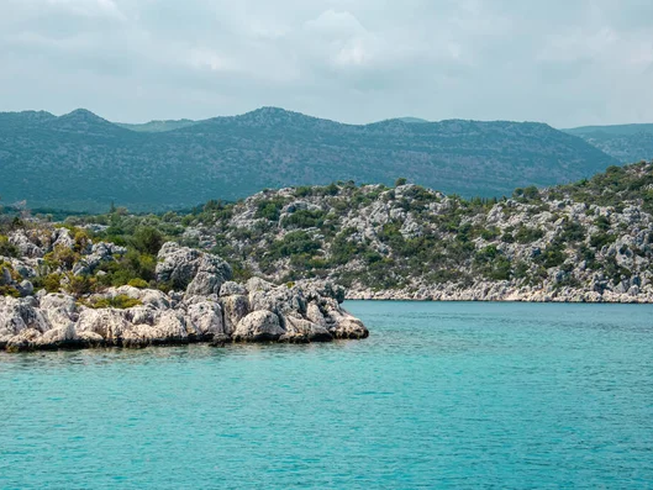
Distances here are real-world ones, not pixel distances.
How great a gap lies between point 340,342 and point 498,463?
38751 millimetres

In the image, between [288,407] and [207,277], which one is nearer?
[288,407]

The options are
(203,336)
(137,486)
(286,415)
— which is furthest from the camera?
(203,336)

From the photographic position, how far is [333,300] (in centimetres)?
7715

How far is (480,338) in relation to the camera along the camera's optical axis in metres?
76.8

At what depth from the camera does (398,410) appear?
40.4 metres

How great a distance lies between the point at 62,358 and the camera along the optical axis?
55.3 m

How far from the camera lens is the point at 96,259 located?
78599mm

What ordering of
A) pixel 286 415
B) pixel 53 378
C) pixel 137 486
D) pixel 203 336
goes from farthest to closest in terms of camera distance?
pixel 203 336
pixel 53 378
pixel 286 415
pixel 137 486

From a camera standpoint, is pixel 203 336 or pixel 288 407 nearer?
pixel 288 407

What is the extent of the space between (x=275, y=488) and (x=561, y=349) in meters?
44.2

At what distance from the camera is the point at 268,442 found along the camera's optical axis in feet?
111

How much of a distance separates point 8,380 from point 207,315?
2146cm

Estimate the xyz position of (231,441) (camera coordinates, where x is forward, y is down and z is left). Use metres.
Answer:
(34.06, 7.85, 3.80)

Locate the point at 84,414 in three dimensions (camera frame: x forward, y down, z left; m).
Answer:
(38.39, 7.65, 10.94)

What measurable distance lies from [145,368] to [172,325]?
12005 mm

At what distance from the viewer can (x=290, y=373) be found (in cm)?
5128

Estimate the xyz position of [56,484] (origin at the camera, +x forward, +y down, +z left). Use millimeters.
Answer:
(27661, 7809, 8814)

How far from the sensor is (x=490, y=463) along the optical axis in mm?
30573

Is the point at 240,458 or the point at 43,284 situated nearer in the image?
the point at 240,458

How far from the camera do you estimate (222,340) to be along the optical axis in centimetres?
6498

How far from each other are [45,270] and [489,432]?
4960 centimetres

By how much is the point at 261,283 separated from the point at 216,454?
4461 cm
